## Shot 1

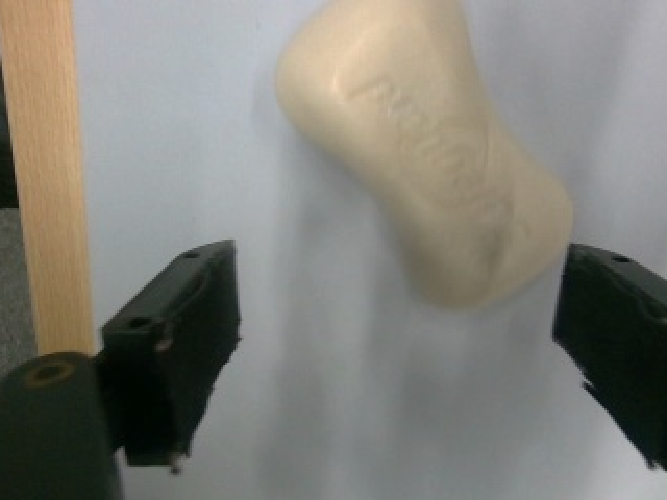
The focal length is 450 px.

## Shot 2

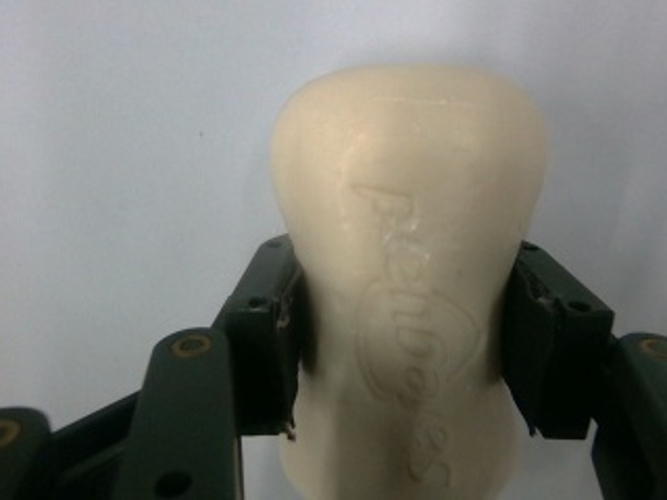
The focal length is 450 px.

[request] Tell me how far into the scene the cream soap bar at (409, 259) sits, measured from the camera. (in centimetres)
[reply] 6.6 cm
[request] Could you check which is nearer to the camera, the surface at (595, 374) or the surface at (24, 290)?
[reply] The surface at (595, 374)
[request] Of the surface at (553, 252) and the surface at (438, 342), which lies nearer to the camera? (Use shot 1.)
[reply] The surface at (553, 252)
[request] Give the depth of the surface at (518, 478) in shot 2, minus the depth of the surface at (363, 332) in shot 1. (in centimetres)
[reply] -4.2 cm
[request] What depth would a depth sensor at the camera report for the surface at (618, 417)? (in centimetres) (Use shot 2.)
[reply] 6.2 cm
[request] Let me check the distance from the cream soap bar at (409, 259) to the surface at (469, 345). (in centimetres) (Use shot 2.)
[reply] 1.7 cm
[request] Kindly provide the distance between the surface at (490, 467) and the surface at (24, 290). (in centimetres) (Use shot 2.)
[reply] 12.1 cm
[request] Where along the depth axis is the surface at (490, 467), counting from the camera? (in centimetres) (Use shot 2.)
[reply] 7.6 cm
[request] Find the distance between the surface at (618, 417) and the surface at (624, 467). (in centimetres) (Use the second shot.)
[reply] 0.7 cm
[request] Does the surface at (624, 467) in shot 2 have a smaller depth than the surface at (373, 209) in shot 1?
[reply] Yes
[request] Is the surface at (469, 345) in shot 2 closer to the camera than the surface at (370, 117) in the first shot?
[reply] Yes
